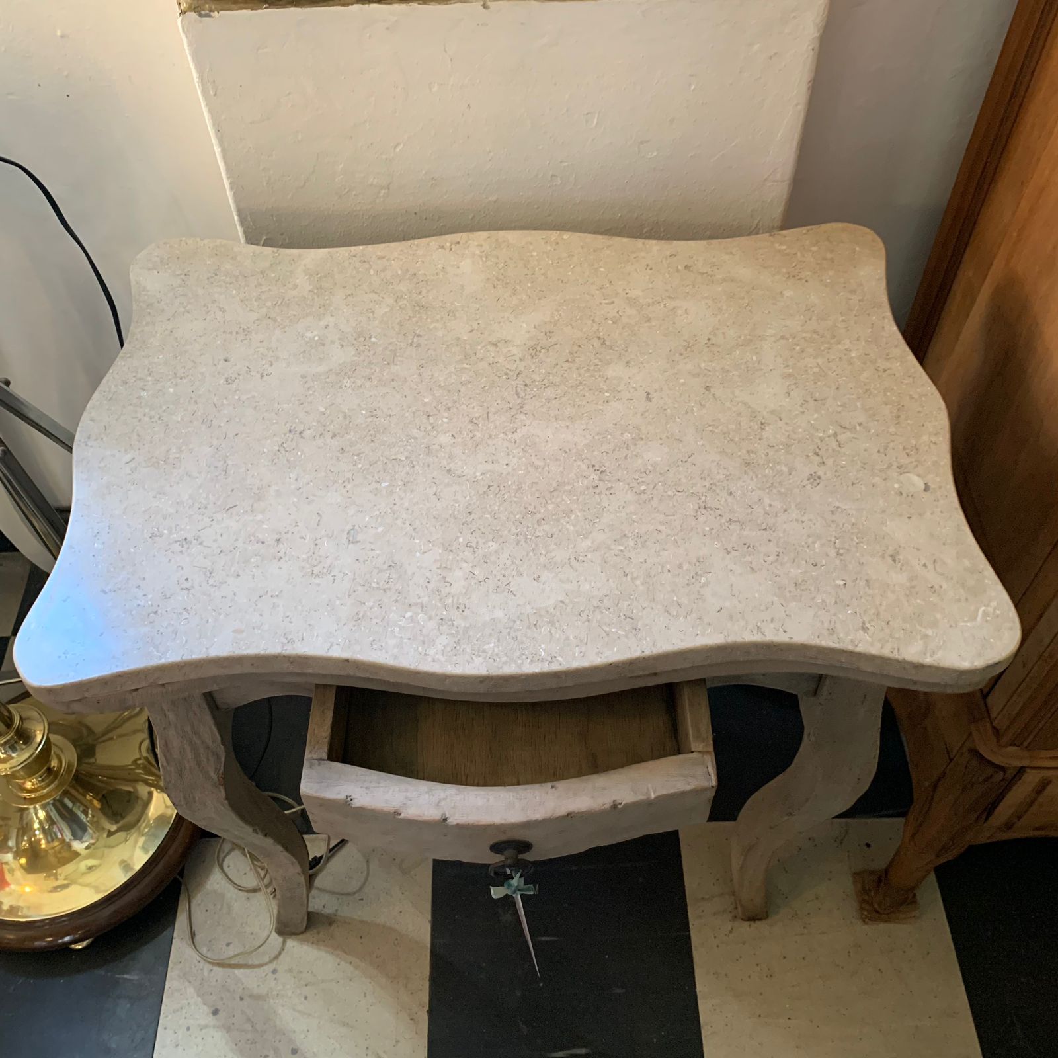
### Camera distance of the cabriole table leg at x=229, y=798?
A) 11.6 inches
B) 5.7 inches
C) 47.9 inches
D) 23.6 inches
C

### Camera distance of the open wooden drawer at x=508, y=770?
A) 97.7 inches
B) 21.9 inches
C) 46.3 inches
C

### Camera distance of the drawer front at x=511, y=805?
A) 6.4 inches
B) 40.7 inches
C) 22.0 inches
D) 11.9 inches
B

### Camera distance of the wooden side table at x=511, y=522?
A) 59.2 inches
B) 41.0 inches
B

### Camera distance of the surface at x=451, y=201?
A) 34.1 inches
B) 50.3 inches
B

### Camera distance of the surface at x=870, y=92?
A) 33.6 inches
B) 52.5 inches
B

